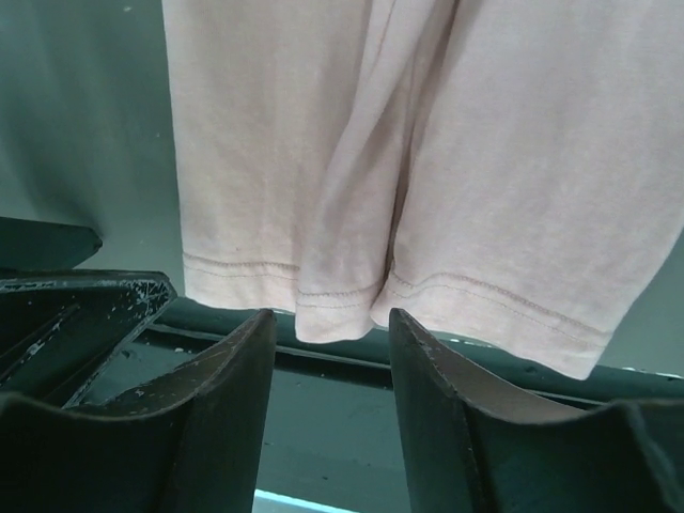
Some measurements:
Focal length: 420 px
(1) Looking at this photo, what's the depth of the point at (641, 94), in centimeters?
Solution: Close to 15.1cm.
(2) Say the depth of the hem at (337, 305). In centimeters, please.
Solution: That's 18.5cm.
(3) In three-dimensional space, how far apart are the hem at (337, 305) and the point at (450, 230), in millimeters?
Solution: My estimate is 59mm.
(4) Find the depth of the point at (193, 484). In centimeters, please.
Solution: About 6.6cm from the camera.
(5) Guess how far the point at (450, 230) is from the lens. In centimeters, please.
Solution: 18.2cm.
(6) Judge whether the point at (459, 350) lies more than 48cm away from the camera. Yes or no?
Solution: no
